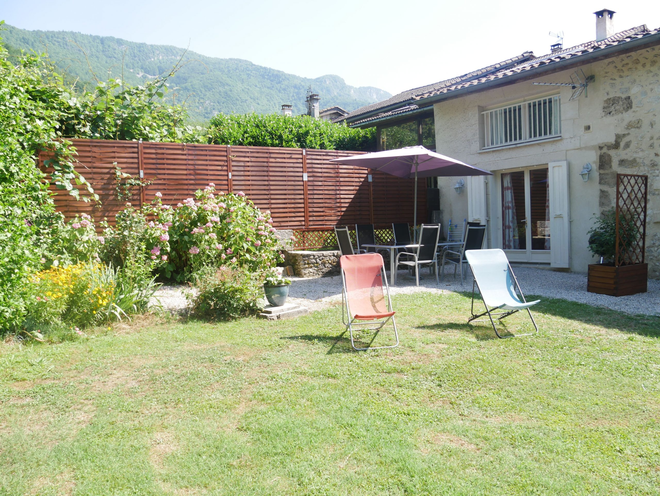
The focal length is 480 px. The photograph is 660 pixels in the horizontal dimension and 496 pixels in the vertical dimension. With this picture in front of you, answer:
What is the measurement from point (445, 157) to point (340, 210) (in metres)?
3.38

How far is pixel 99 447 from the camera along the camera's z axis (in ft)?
9.00

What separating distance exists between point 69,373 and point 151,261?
122 inches

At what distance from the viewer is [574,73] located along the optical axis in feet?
31.8

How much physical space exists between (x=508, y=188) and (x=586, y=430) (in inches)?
362

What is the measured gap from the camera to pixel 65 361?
431 centimetres

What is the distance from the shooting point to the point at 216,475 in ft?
8.05

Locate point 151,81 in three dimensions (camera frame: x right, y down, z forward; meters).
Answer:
(-3.68, -3.44, 9.95)

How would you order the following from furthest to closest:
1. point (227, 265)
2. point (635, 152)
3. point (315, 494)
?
1. point (635, 152)
2. point (227, 265)
3. point (315, 494)

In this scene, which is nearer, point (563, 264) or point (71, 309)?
point (71, 309)

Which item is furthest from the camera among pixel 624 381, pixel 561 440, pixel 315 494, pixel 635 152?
pixel 635 152

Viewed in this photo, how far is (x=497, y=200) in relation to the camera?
11.5 m

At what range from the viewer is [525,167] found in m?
10.8

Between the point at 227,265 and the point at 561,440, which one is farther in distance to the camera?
the point at 227,265

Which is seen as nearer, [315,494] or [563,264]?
[315,494]

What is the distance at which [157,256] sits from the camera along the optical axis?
7.61 metres

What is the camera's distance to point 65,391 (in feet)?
11.9

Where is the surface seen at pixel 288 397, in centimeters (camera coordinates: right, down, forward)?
(-30, 107, 344)

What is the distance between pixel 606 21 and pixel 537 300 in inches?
490

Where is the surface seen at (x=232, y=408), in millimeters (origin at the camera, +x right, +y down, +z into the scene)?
(-661, 1091, 3281)

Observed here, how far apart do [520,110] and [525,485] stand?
33.8ft

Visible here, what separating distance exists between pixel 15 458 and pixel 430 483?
2222mm

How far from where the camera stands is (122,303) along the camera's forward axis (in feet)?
18.8
